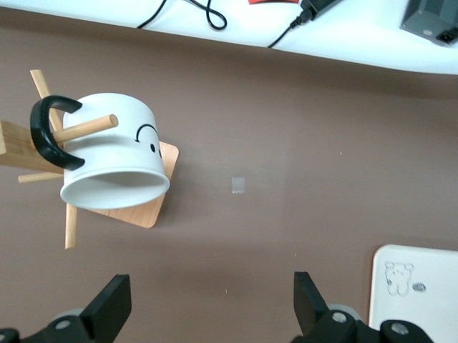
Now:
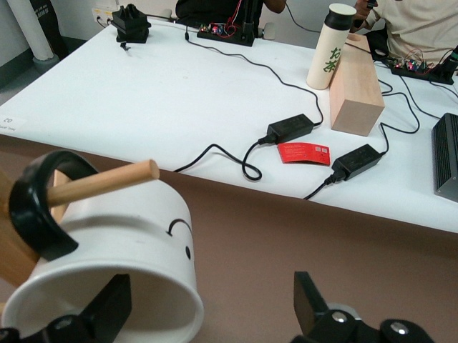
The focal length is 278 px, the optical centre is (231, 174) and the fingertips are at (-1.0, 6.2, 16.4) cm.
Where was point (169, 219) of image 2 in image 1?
[135, 128]
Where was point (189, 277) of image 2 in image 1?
[157, 165]
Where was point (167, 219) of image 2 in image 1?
[133, 129]
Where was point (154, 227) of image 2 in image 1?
[126, 139]
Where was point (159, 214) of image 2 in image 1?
[128, 127]
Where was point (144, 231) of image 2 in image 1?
[120, 144]
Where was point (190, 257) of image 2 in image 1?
[155, 150]
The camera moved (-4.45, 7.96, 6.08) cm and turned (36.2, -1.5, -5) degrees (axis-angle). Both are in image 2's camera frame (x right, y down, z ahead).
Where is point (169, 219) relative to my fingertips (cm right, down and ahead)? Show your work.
Match in image 1: (135, 128)
Lens distortion: small
With the camera's turn undone = (135, 128) rotated by (-36.2, 1.5, 5) degrees = (131, 304)
Shift in y = 304 - 219 = 85 px
Pixels from centre = 304 - 174 = 130 px
Depth = (focal length × move down - pixels from centre × move ahead) / shift = (278 × 7.96 - 130 × 6.08) / 85 = (2212.88 - 790.4) / 85 = 1422.48 / 85 = 16.7 cm
Right of the camera = (x - centre x) × depth / focal length = (169 - 231) × 16.7 / 278 = -3.7 cm
Down from the camera = (y - centre y) × depth / focal length = (219 - 174) × 16.7 / 278 = 2.7 cm
From the fingertips = (right, down, depth) - fingertips = (-3.7, 2.7, 16.7) - (-1.0, 6.2, 16.4) = (-2.7, -3.5, 0.3) cm
Between the fingers? no
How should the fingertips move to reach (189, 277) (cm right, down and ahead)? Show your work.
Match in image 1: (157, 165)
Lens distortion: small
With the camera's turn undone = (157, 165) rotated by (-36.2, 1.5, 5) degrees = (143, 355)
Shift in y = 355 - 277 = 78 px
Pixels from centre = 355 - 174 = 181 px
Depth = (focal length × move down - pixels from centre × move ahead) / shift = (278 × 7.96 - 181 × 6.08) / 78 = (2212.88 - 1100.48) / 78 = 1112.4 / 78 = 14.3 cm
Right of the camera = (x - centre x) × depth / focal length = (189 - 231) × 14.3 / 278 = -2.2 cm
Down from the camera = (y - centre y) × depth / focal length = (277 - 174) × 14.3 / 278 = 5.3 cm
From the fingertips = (right, down, depth) - fingertips = (-2.2, 5.3, 14.3) - (-1.0, 6.2, 16.4) = (-1.2, -0.9, -2.1) cm
Between the fingers? maybe
